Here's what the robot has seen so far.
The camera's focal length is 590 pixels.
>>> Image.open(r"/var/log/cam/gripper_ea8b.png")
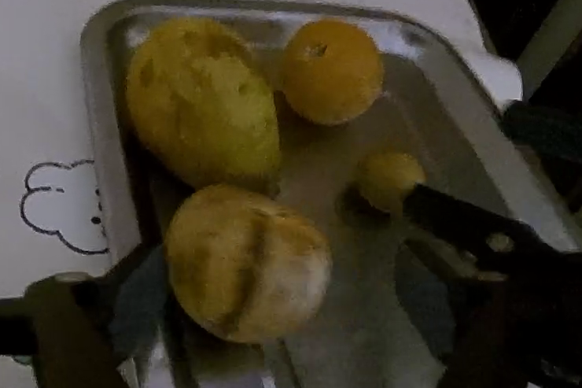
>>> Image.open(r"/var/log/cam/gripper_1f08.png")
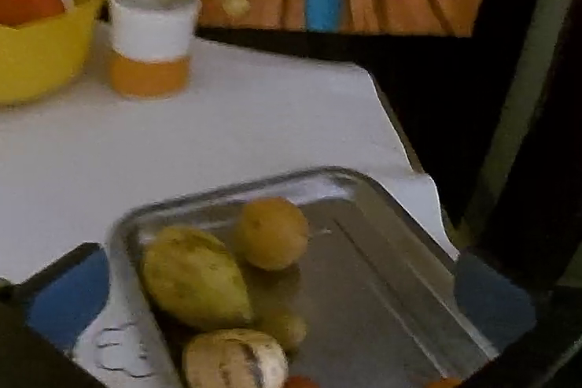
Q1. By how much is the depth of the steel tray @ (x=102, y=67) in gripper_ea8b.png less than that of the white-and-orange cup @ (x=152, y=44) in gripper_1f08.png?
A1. 11.0in

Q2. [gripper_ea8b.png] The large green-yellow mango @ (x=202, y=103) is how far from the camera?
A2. 7.5in

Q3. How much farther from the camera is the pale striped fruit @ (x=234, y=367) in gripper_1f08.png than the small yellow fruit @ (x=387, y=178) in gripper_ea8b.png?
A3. 1.4in

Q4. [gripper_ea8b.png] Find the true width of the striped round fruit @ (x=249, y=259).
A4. 2.0in

